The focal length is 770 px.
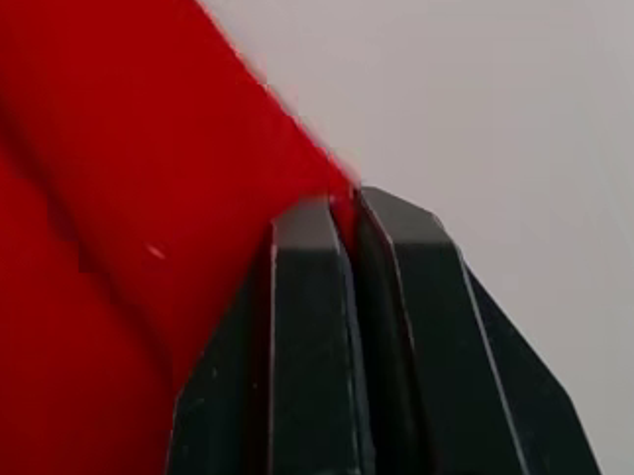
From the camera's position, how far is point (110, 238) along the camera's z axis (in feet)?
0.308

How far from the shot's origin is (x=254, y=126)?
0.340 ft

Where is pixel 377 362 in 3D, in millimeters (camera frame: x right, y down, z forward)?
(5, 11, 70)

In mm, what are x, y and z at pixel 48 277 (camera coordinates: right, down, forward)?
(-33, 5, 94)

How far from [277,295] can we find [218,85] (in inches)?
1.80

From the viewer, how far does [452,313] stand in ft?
0.221

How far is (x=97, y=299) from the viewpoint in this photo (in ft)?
0.310

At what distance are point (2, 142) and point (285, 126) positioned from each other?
3.8cm

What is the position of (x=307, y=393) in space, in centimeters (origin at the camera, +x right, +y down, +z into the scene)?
(-0.1, 1.2, 6.2)

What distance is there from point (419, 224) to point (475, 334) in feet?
0.049

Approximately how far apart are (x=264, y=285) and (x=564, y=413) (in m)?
0.028

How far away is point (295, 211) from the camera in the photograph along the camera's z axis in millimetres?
85

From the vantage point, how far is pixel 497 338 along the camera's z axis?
2.66 inches

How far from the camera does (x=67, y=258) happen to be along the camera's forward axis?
0.096 m

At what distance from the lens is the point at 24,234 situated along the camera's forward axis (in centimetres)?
9.6

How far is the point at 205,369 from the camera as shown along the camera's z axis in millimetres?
66
